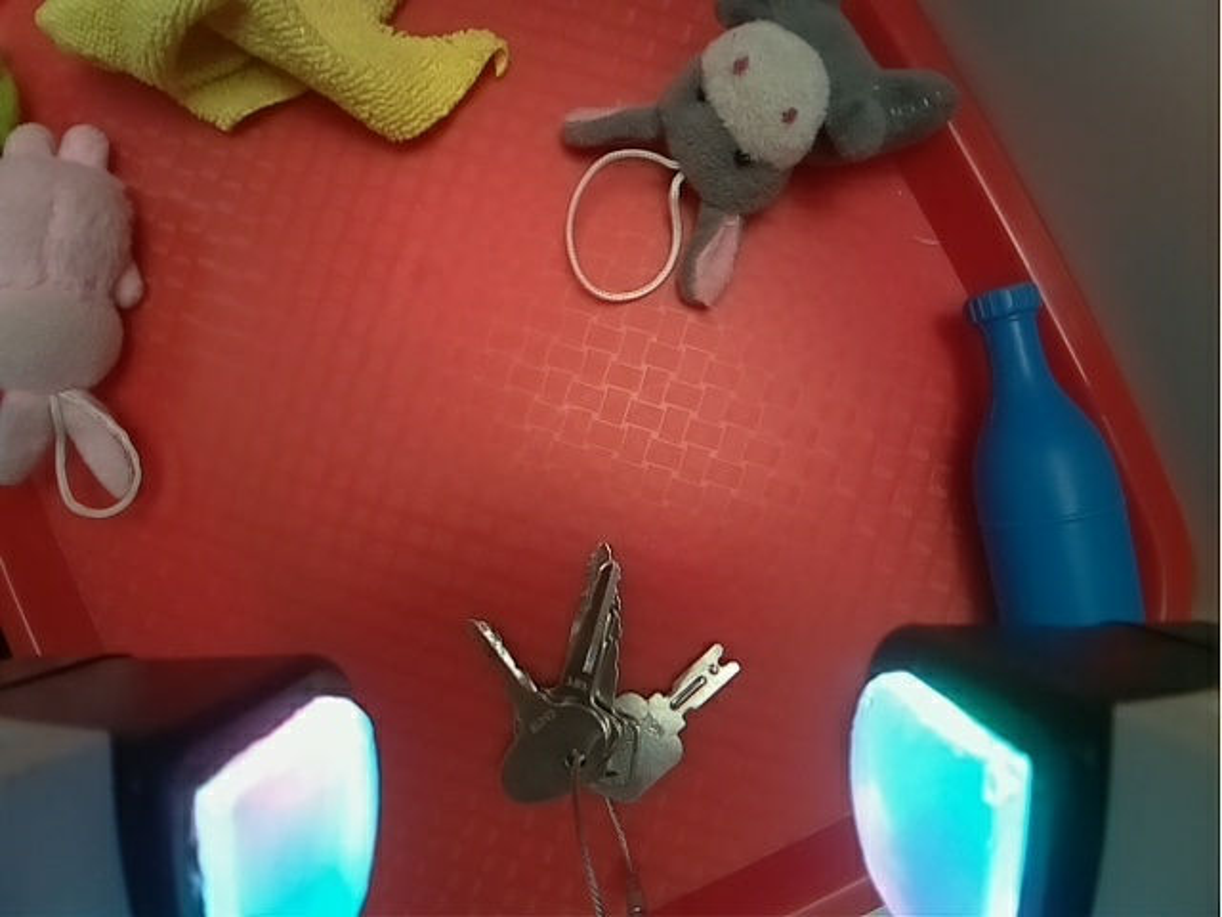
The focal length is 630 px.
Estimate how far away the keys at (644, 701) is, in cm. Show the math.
Real size ≈ 6.9 cm
Endpoints: (513, 799), (722, 645)
Size in pixels = sqrt((722 - 513)^2 + (799 - 645)^2) = 260 px
Depth = focal length * real size / size in pixels = 630 * 6.9 / 260 = 16.7 cm
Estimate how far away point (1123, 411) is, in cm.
14.8
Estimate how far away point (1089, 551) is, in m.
0.137
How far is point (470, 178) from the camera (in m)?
0.173
